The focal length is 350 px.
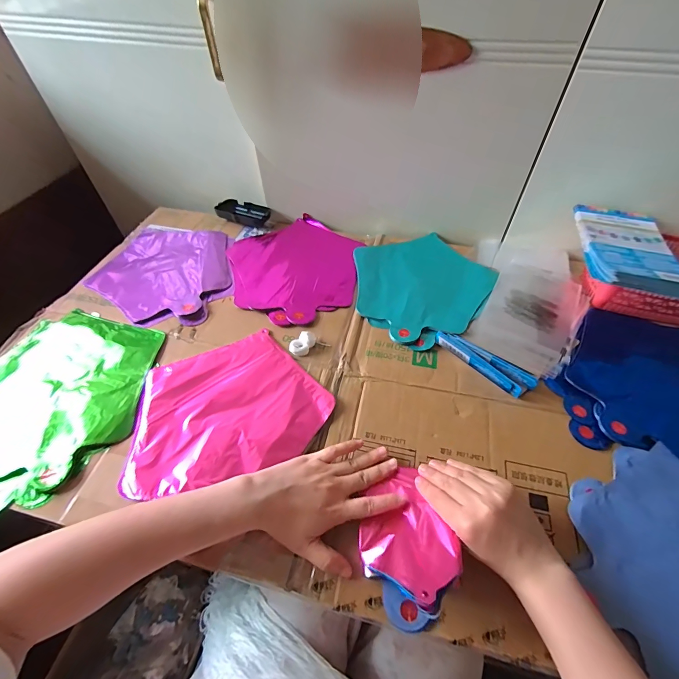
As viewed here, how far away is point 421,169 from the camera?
0.652 meters

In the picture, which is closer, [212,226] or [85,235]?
[212,226]

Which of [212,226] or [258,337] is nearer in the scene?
[258,337]

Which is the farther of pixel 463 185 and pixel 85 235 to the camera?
pixel 85 235

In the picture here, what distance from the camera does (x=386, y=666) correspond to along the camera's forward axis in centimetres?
39.7

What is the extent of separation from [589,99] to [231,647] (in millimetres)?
895

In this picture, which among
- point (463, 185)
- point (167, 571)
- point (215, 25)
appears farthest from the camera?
point (167, 571)

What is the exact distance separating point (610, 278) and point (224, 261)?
0.583 m

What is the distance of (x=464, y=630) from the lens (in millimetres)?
307

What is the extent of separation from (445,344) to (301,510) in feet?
0.926

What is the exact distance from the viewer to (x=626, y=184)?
57.7cm

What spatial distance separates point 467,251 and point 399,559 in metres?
0.527

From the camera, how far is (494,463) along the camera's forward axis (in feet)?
1.294

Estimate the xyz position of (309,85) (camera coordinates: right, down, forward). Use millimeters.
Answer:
(-50, -421, 578)

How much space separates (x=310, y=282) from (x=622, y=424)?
1.512ft

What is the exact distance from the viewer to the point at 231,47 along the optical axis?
1.715ft

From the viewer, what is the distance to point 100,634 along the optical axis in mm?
692

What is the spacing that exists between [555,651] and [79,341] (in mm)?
630

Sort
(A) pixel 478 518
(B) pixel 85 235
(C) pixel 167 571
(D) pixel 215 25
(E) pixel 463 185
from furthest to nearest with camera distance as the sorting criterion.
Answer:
1. (B) pixel 85 235
2. (C) pixel 167 571
3. (E) pixel 463 185
4. (D) pixel 215 25
5. (A) pixel 478 518

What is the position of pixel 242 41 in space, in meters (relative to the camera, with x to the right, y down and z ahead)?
(-0.144, -0.444, 0.521)

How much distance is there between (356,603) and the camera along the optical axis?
0.321 metres

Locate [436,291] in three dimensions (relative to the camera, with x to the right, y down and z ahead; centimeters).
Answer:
(15.8, -7.8, 56.7)

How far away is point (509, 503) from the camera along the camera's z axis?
0.308m
